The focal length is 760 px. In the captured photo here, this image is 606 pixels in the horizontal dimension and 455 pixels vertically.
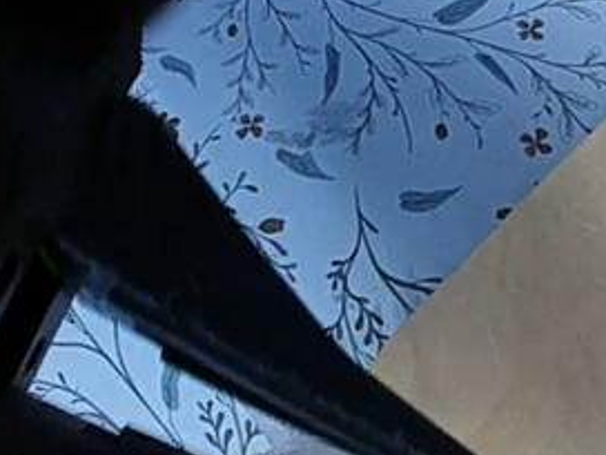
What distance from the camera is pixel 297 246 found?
32.4 centimetres

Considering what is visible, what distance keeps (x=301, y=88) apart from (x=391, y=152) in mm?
59

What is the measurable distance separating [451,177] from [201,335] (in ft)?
0.784

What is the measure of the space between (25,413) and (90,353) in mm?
258

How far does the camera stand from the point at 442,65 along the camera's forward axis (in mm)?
342

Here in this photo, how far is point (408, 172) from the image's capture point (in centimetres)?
32.4

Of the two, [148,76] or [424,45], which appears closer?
[424,45]

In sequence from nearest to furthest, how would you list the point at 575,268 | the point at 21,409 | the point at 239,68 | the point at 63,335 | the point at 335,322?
the point at 21,409
the point at 575,268
the point at 335,322
the point at 63,335
the point at 239,68

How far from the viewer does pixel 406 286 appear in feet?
0.992

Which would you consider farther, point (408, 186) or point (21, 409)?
point (408, 186)

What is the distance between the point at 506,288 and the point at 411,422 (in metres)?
0.143

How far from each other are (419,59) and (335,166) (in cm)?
6.6

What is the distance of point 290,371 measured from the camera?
9.8 cm

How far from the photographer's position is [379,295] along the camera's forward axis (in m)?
0.304

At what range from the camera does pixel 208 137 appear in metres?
0.361

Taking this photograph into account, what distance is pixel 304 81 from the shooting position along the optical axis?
35.9cm

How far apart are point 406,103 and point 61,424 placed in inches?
10.90

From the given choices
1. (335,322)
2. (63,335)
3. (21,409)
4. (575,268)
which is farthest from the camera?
(63,335)

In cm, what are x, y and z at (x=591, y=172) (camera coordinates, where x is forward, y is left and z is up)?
(23.5, -9.4, 1.8)

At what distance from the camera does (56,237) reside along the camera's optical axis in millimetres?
84

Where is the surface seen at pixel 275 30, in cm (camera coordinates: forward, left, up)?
(37.8, 1.6, 10.0)

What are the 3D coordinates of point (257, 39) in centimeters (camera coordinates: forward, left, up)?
(37.8, 2.5, 9.5)

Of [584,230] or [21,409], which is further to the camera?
[584,230]
